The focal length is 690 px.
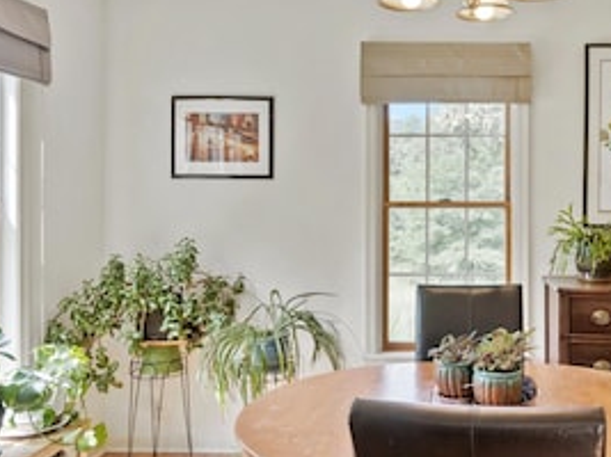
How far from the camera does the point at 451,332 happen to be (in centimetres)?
268

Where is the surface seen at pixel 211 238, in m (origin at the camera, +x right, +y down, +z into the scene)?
(-0.46, 0.04, 3.84)

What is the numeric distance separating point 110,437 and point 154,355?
702 mm

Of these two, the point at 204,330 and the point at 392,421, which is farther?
the point at 204,330

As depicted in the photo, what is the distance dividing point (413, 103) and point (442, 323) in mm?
1356

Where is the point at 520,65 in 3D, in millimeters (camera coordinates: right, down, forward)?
(1090, -835, 3357)

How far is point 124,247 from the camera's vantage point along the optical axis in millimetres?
3941

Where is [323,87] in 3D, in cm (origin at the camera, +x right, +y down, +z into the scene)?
(11, -74, 367)

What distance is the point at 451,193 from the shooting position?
3629mm

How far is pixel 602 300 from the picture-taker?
2.92 meters

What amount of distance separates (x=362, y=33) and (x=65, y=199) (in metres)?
1.64

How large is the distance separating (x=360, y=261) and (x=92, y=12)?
6.09ft

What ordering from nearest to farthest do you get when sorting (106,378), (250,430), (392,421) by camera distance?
(392,421)
(250,430)
(106,378)

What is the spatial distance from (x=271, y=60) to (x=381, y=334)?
61.3 inches

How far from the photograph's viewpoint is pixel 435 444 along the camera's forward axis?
1.18 meters

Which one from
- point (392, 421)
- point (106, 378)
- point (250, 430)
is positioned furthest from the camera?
point (106, 378)

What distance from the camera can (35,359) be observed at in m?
3.24

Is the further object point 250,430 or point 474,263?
point 474,263

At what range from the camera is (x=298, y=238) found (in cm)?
374

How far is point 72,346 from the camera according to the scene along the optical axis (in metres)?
3.21

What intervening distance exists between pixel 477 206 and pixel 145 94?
1842 millimetres

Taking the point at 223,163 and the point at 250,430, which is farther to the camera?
the point at 223,163

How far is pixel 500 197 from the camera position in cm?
357
